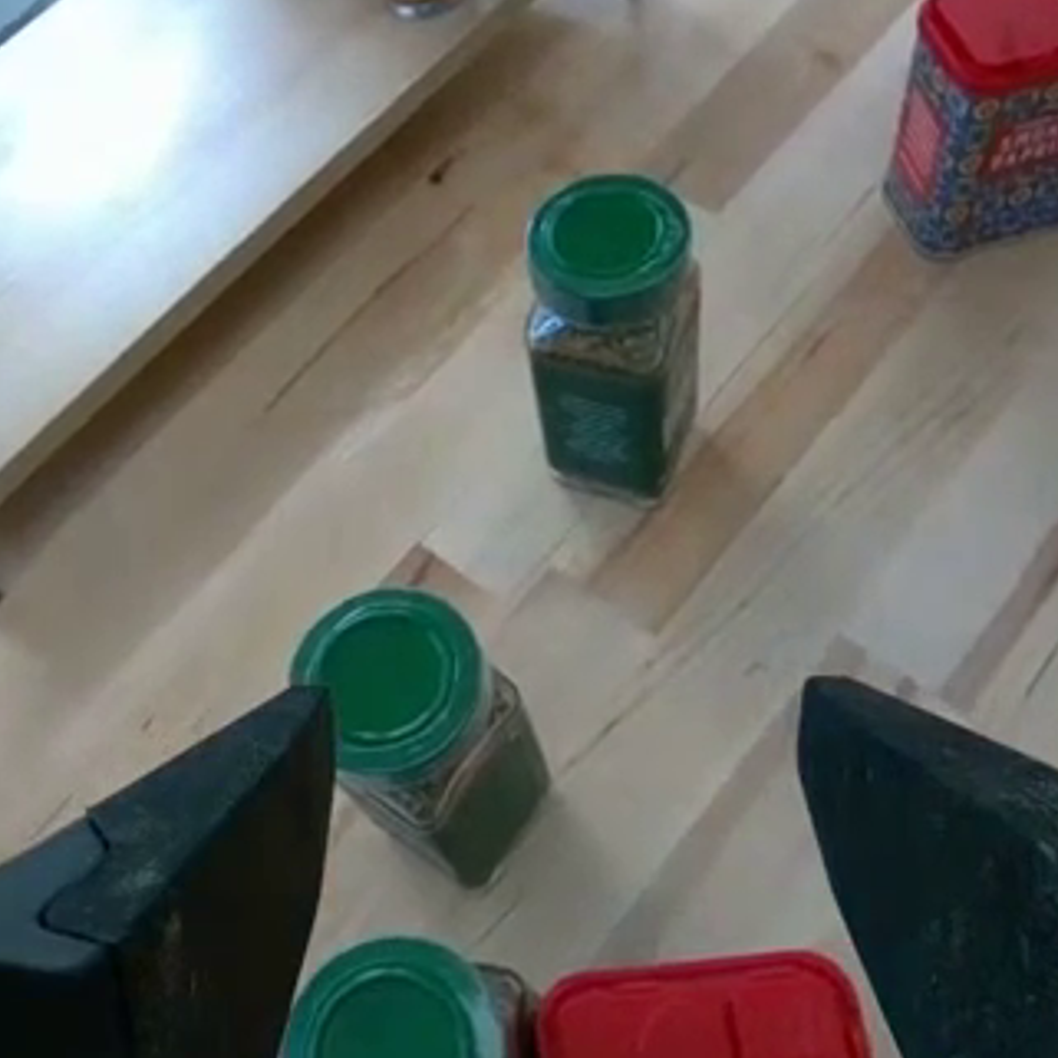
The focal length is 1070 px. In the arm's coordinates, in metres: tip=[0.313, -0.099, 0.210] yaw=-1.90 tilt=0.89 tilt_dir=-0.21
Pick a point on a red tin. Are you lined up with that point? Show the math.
Red tin: pixel (713, 1046)
Going straight down, the gripper lands at: (599, 964)
Offset right in the image ≈ 0.022 m
Offset up in the image ≈ -0.017 m
Image right, in the arm's axes = (cos(yaw), sin(yaw)) = (cos(-1.90), sin(-1.90)) = (-0.323, -0.946)
Image up, in the arm's axes = (-sin(yaw), cos(yaw)) = (0.946, -0.323)
Move = offset right * image right + offset up * image up = 0.022 * (-0.323, -0.946) + (-0.017) * (0.946, -0.323) = (-0.023, -0.015) m
Target = tip + move = (0.313, -0.099) + (-0.023, -0.015) = (0.290, -0.114) m
Distance to move = sqrt((-0.023)^2 + (-0.015)^2) = 0.027 m
Lined up (within 0.02 m)? 0.027 >= 0.02, so no
